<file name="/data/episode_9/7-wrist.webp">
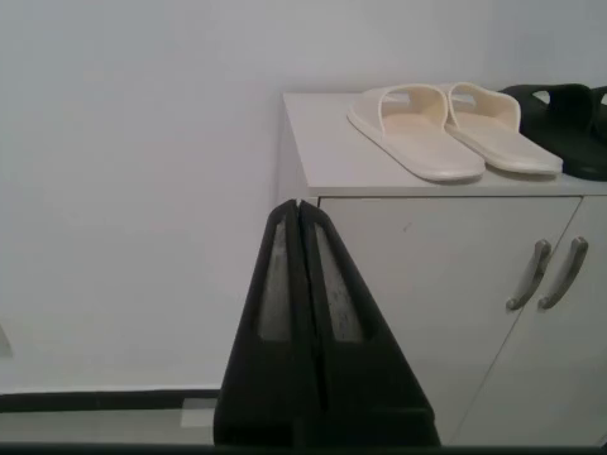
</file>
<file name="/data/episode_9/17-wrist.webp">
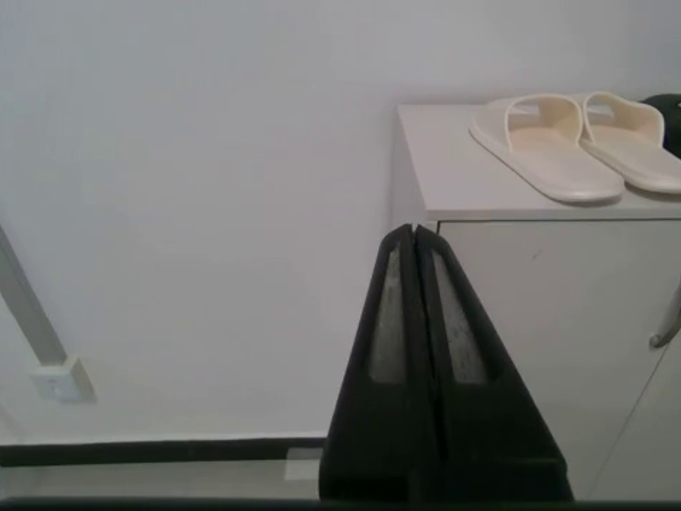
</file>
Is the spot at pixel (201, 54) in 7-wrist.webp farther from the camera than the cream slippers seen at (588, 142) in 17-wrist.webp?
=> Yes
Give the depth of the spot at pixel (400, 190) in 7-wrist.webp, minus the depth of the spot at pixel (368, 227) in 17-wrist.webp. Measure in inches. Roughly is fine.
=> -11 inches
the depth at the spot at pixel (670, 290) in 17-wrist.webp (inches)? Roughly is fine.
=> Approx. 14 inches
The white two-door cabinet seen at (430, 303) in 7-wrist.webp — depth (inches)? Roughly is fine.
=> Approx. 16 inches
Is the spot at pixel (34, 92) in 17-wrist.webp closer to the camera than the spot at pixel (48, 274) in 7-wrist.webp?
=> Yes
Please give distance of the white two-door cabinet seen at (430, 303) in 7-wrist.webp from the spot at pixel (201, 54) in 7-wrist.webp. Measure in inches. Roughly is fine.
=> Approx. 15 inches
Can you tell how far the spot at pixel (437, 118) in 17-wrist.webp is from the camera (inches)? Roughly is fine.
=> Approx. 18 inches
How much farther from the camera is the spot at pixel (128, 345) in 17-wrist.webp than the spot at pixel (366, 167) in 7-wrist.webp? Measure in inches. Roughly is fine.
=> 15 inches
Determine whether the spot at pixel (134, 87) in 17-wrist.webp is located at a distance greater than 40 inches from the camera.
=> No
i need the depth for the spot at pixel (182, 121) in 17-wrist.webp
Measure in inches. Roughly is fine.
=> Approx. 21 inches
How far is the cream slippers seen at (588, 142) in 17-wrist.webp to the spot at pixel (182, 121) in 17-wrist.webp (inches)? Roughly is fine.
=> Approx. 16 inches
